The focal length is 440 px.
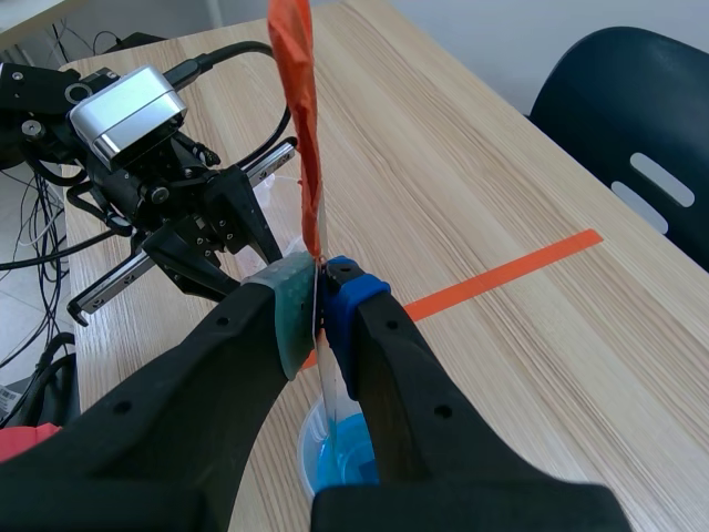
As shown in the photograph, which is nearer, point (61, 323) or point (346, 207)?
point (346, 207)

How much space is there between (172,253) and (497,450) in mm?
227

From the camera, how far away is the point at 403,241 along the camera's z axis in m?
0.48

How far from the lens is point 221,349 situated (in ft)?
0.26

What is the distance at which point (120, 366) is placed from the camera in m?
0.40

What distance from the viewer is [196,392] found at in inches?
2.86

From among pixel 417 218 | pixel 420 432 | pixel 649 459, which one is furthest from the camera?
pixel 417 218

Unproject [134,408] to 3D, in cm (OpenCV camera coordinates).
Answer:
(-3.4, 2.2, 6.4)

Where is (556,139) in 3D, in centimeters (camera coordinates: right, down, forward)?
(32.4, -20.7, 71.6)

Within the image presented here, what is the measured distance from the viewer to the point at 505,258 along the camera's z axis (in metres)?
0.46

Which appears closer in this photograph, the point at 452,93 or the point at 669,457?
the point at 669,457

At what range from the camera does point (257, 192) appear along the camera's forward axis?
0.53 meters

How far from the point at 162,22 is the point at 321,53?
98.1cm

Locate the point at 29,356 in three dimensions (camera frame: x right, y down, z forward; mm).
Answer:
(-922, 257, 1186)

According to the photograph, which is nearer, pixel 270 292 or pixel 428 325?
pixel 270 292

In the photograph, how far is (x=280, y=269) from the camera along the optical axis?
0.11m

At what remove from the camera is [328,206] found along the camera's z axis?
0.51 m

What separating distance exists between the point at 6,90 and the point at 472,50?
3.269ft

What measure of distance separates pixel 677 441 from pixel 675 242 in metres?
0.39

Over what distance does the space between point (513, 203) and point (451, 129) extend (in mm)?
151

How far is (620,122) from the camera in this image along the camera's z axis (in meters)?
0.63

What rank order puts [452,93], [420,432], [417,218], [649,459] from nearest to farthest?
[420,432], [649,459], [417,218], [452,93]

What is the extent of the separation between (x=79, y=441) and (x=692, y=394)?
1.508 ft
